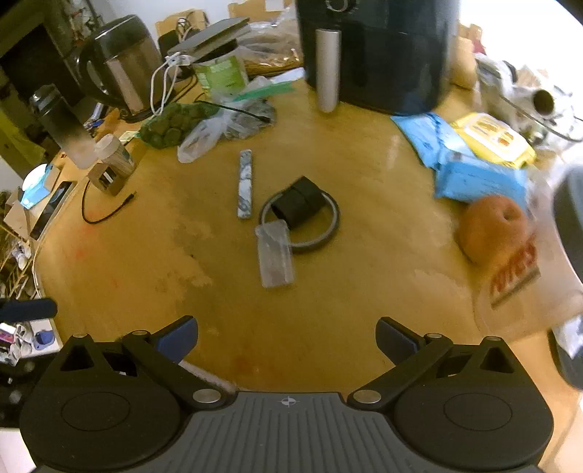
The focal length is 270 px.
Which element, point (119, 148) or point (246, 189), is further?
point (119, 148)

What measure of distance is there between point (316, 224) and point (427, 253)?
126mm

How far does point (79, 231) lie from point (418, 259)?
1.714 feet

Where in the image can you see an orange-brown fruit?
(492, 227)

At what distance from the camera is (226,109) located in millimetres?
393

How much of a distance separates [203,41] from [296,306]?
1.411 feet

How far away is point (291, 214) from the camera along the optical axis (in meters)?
0.275

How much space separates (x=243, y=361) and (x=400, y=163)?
0.304 m

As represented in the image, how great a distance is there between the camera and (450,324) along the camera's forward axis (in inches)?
8.83

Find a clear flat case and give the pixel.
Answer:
[274, 257]

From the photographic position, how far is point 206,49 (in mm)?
355

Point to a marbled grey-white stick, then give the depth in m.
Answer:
(245, 184), 0.338 m

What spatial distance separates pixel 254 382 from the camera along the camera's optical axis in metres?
0.232

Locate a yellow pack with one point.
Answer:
(492, 138)

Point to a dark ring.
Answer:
(311, 244)

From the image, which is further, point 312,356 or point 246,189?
point 246,189

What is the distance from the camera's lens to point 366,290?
25.7 cm

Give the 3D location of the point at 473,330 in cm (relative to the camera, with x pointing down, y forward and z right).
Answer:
(7.6, 21.6, 18.2)

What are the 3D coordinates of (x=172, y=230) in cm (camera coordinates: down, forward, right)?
(-3.0, 33.5, -15.2)

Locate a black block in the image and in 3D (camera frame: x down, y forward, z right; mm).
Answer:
(299,204), at (-50, 274, 11)

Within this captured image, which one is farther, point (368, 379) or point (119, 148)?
point (119, 148)

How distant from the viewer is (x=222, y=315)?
0.883ft

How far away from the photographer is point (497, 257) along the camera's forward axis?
0.673 feet
